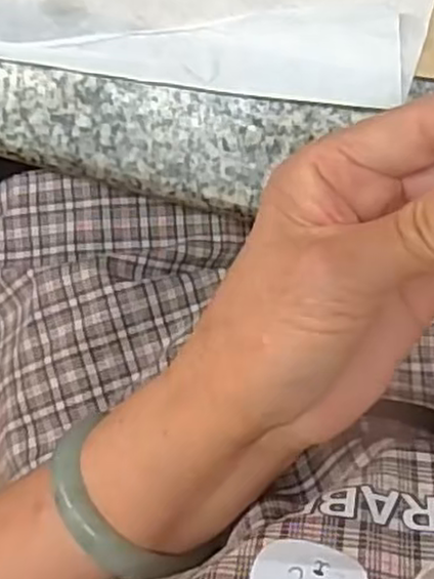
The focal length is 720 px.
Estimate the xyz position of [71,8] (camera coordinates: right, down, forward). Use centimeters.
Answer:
(-5.3, -10.5, 27.4)

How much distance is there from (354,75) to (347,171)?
60 millimetres

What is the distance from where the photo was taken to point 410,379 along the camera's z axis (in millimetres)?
366

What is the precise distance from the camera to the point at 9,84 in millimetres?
287

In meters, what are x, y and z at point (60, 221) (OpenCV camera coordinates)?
(-0.098, -0.044, 0.477)

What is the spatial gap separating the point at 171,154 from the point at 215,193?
0.88 inches

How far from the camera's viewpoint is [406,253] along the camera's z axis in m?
0.192

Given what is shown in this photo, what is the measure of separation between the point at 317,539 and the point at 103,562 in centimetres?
7.4

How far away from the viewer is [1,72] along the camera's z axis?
0.287 m

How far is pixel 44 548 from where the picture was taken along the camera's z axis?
0.248 meters

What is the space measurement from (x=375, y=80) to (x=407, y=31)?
0.020 m

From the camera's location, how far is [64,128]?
284 millimetres

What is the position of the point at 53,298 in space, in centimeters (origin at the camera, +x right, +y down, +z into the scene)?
(-9.6, 0.5, 44.9)

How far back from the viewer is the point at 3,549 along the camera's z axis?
0.257 meters

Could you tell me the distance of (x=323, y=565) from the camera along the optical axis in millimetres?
202

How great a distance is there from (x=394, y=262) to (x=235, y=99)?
10.7 cm

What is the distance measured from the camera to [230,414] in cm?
21.5

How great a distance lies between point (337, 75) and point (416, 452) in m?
0.133
